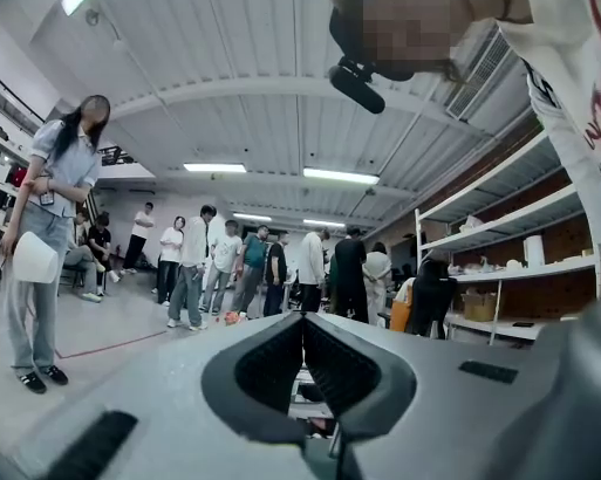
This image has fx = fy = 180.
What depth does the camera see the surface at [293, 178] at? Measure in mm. 3783 mm
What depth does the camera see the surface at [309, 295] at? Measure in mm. 2685 mm
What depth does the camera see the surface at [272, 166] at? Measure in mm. 3531 mm
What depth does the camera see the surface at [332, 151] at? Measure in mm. 2842 mm
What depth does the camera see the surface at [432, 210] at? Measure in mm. 2096 mm
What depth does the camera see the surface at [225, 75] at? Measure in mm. 1557 mm
